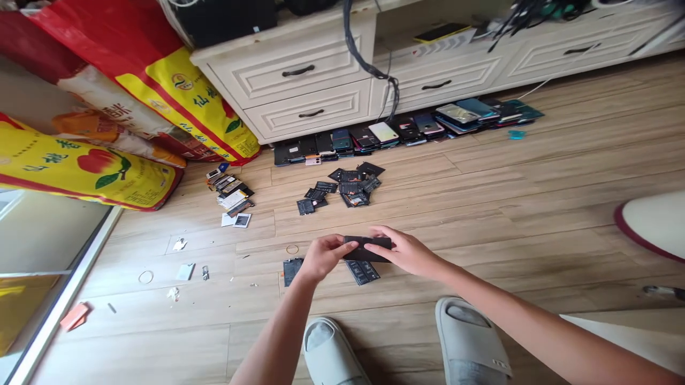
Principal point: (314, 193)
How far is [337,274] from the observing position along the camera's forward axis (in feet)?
1.682

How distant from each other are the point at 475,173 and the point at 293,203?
27.65 inches

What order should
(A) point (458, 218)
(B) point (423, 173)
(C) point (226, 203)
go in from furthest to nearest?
(C) point (226, 203), (B) point (423, 173), (A) point (458, 218)

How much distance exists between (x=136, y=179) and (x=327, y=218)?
0.829m

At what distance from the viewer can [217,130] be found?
657 millimetres

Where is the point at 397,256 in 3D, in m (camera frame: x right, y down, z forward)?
(0.153, 0.154, 0.306)

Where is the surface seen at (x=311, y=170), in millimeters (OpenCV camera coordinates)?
(-16, -138, 765)

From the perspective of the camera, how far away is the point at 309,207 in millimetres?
653

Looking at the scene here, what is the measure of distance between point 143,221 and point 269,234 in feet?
2.223

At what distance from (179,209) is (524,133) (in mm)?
1564

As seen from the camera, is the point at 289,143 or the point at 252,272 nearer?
the point at 252,272

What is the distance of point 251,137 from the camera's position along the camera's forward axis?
2.598ft

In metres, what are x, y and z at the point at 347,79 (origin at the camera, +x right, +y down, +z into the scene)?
(0.116, -0.526, 0.584)

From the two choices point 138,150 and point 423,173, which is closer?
point 423,173

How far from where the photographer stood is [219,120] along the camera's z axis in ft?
2.091

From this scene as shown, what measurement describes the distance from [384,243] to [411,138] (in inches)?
24.57

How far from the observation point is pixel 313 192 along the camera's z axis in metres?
0.676

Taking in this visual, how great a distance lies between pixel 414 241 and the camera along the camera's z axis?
31.2 centimetres

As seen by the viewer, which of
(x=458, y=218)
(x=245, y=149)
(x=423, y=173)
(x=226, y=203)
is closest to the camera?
(x=458, y=218)

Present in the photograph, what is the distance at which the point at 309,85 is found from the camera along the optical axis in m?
0.590

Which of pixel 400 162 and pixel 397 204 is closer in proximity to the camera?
pixel 397 204

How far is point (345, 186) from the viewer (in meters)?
0.637

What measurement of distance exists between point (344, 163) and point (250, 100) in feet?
1.574
